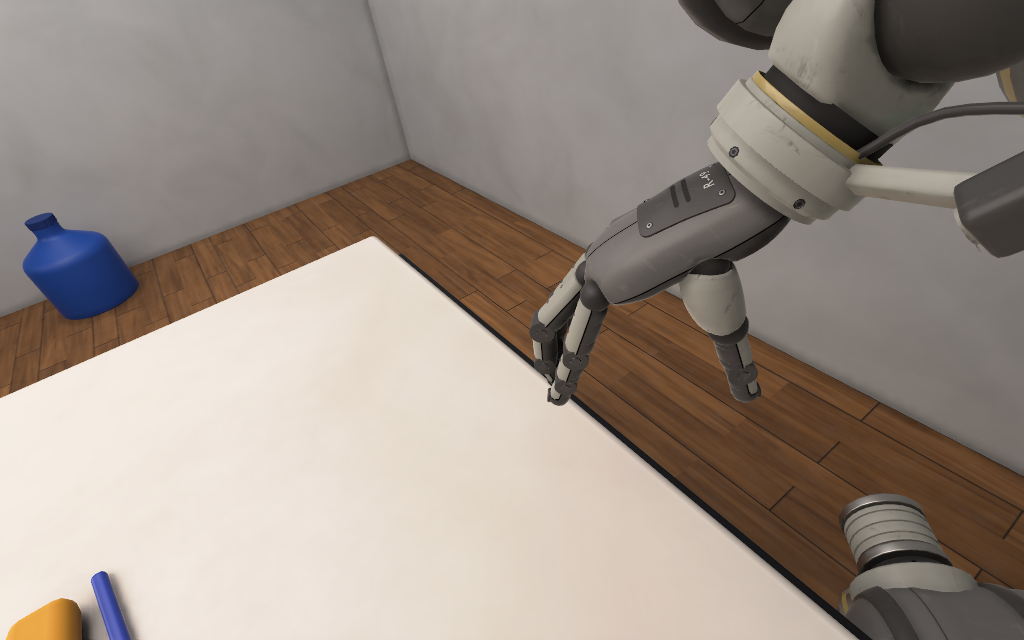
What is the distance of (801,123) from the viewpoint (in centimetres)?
17.5

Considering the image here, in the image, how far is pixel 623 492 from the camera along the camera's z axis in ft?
1.69

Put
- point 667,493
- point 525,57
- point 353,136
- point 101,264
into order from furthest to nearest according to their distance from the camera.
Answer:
point 353,136 → point 101,264 → point 525,57 → point 667,493

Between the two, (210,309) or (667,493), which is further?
(210,309)

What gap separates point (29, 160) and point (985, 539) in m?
3.64

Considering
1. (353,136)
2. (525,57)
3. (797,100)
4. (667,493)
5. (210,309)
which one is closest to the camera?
(797,100)

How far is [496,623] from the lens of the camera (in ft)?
1.43

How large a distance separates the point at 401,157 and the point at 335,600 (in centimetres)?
323.1

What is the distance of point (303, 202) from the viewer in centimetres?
310.4

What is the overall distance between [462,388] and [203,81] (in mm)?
2746

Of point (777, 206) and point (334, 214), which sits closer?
point (777, 206)

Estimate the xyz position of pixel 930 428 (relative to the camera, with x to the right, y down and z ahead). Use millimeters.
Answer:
(1087, 282, 1344)

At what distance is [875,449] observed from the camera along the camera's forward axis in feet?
4.33

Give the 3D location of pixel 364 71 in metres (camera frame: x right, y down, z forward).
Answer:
(-0.856, -1.443, 3.004)

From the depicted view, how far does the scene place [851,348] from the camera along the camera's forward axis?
1.42m

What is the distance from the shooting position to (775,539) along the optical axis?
3.879 ft

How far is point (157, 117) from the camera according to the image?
254.3 cm

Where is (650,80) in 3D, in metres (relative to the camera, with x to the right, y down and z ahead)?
(0.416, -0.720, 1.556)

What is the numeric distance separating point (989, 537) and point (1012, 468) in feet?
0.72

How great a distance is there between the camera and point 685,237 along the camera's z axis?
0.684 ft

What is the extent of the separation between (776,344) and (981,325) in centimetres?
53.6

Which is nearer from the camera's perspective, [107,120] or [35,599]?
[35,599]

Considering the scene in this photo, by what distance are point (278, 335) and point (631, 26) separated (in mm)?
1346
